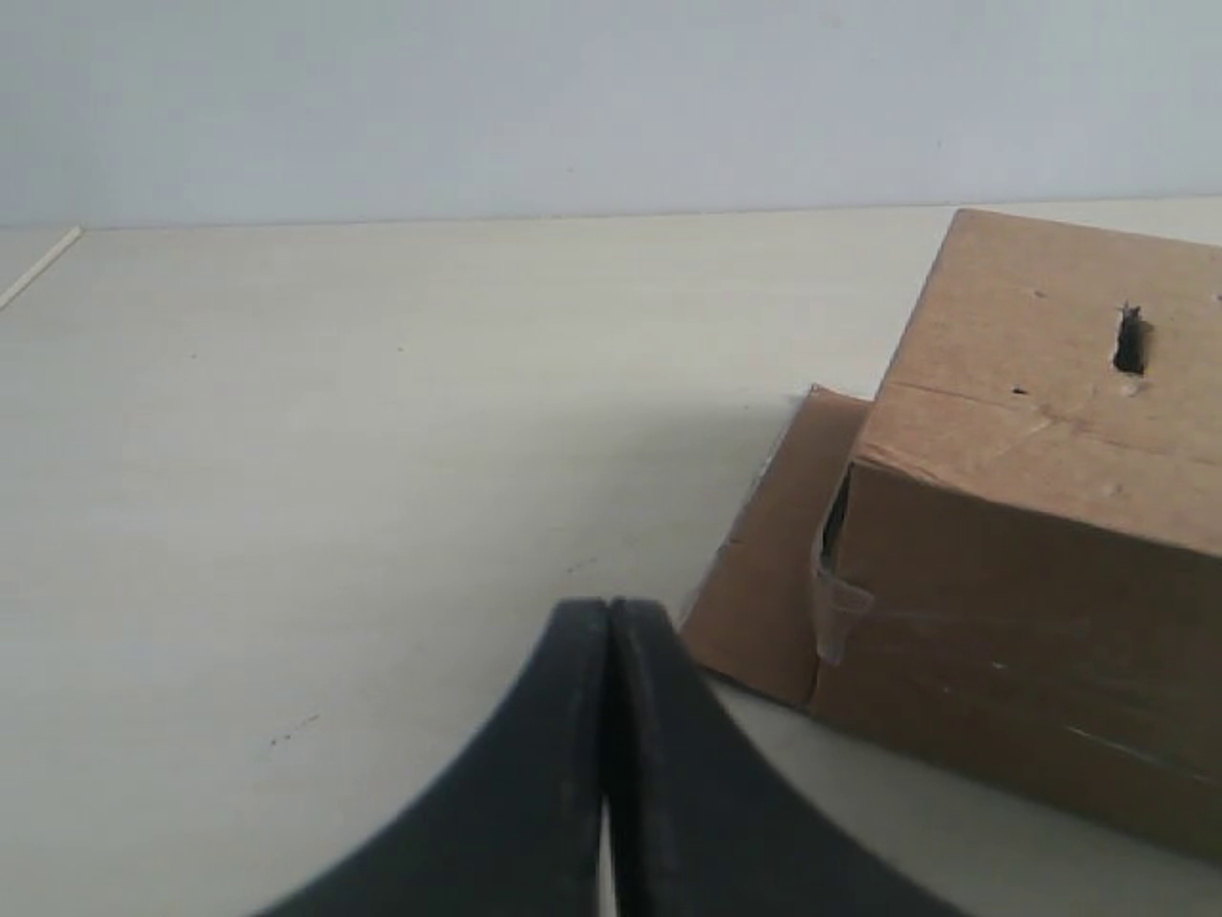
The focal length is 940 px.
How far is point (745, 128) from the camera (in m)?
0.631
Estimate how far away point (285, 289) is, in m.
0.594
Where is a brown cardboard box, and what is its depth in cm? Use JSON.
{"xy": [1016, 597], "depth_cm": 26.4}
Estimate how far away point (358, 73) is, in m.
0.603
